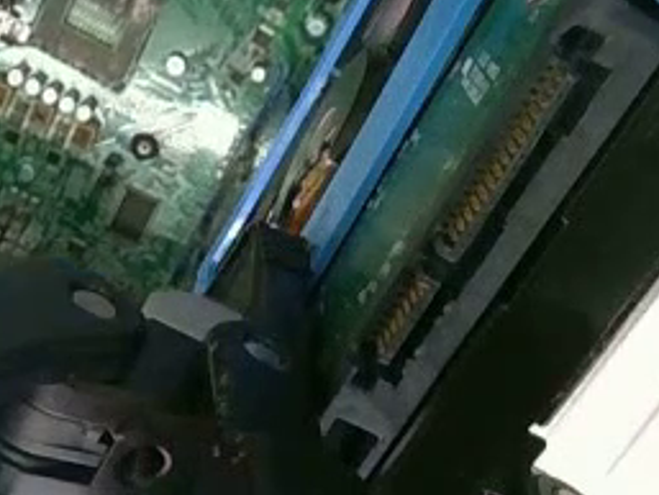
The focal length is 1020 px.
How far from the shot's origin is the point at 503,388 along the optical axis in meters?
0.121

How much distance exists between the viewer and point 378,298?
128 millimetres

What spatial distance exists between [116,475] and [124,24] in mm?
326

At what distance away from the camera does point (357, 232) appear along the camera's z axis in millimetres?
150

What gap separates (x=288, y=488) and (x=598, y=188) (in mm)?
50

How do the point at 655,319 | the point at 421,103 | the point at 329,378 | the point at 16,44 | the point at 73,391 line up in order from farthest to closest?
the point at 655,319, the point at 16,44, the point at 421,103, the point at 329,378, the point at 73,391

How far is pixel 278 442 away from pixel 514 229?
3.8 centimetres

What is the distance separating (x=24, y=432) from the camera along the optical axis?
10.2 centimetres

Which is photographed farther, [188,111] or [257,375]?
[188,111]

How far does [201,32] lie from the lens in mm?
411

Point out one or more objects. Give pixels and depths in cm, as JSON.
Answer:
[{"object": "disk", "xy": [467, 165], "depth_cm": 12.2}]

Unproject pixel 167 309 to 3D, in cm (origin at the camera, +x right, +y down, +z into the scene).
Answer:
(-1.9, 0.7, 12.2)

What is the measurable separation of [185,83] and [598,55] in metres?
0.322

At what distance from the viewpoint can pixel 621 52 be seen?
0.111 metres

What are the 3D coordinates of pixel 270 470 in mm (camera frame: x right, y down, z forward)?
(-5, 20, 92)

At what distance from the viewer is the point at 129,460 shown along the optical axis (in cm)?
10.7

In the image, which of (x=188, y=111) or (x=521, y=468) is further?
(x=188, y=111)

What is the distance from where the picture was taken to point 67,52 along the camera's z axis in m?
0.412
